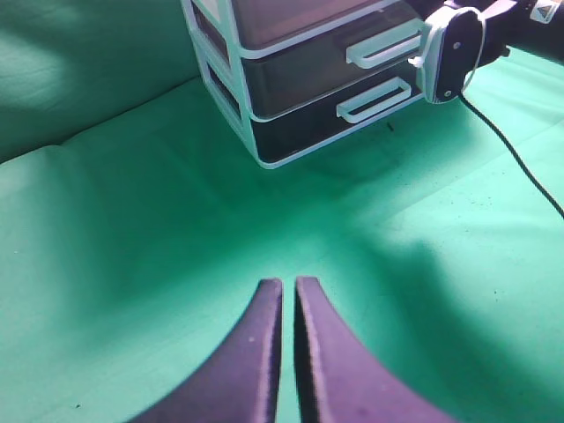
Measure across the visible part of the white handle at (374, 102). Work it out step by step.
True span ≈ 3.6 cm
Endpoints: (368, 89), (379, 112)
Span in the image = √((379 - 368)² + (112 - 89)²) = 25 px
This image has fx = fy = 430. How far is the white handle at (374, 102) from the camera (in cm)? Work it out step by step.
Depth = focal length × true span / span in the image = 430 × 3.6 / 25 = 61.9 cm
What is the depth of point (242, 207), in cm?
57.9
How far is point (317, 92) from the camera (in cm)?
54.2
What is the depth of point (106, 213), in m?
0.589
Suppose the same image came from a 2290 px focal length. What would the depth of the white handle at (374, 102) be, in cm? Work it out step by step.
Depth = focal length × true span / span in the image = 2290 × 3.6 / 25 = 329.8 cm
